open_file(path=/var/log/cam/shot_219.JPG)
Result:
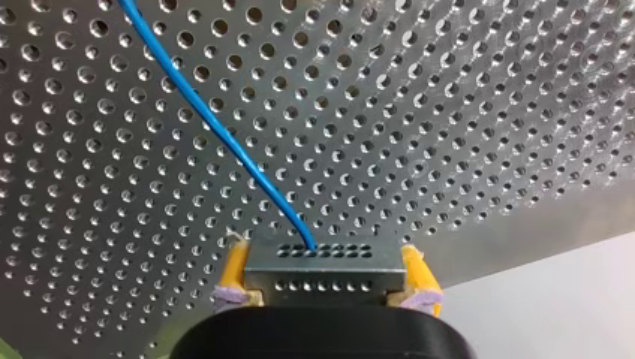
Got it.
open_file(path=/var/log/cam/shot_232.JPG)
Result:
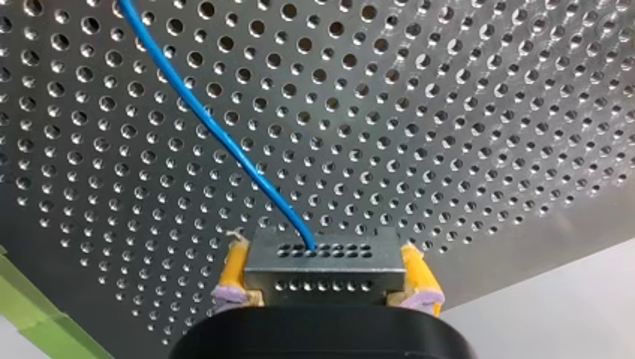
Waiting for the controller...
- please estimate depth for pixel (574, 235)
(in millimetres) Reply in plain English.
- Pixel (574, 235) sits about 362 millimetres away.
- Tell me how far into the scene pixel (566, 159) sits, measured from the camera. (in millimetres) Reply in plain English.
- Maybe 322 millimetres.
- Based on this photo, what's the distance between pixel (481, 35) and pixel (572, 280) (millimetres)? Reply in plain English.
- approx 243 millimetres
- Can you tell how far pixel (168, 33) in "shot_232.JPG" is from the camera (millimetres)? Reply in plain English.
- Roughly 251 millimetres from the viewpoint.
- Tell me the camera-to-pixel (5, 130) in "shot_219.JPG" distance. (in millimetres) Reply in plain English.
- Depth: 266 millimetres.
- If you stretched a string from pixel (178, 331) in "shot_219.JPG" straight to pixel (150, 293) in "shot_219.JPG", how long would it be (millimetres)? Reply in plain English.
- I'd say 48 millimetres.
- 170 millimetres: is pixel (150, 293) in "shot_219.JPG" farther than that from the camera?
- yes
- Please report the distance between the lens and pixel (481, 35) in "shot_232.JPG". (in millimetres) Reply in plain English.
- About 269 millimetres from the camera.
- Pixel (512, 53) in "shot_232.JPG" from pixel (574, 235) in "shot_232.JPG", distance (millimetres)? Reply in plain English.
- It comes to 170 millimetres.
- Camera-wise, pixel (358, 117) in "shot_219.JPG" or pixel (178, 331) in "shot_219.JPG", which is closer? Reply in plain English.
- Closer: pixel (358, 117) in "shot_219.JPG"
